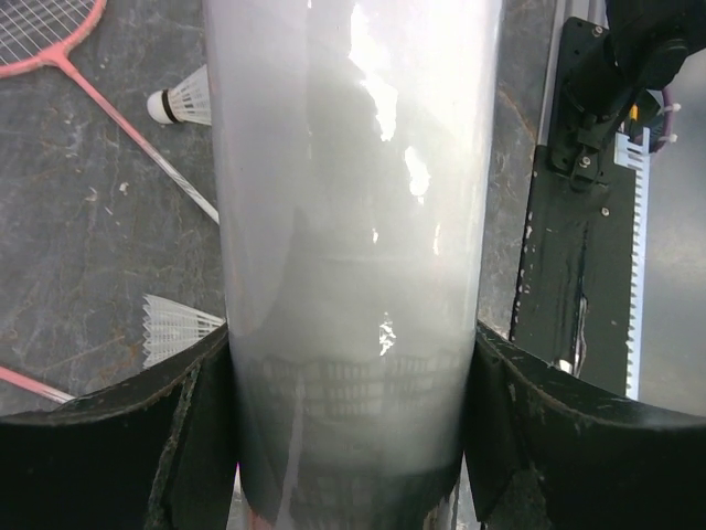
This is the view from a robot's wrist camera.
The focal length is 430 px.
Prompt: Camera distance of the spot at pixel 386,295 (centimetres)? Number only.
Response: 8.5

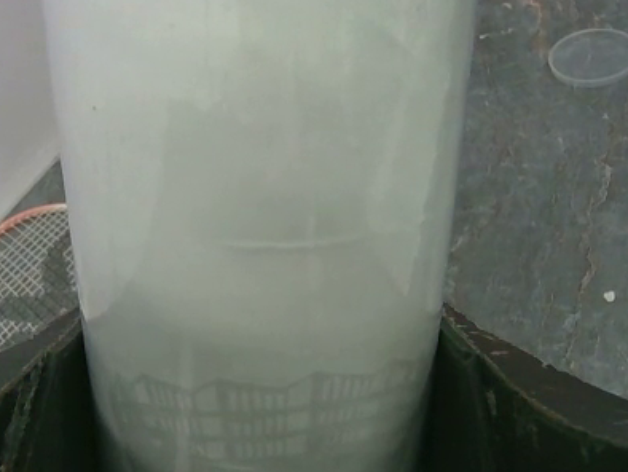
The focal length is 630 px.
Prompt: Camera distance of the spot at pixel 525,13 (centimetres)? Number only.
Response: 58.0

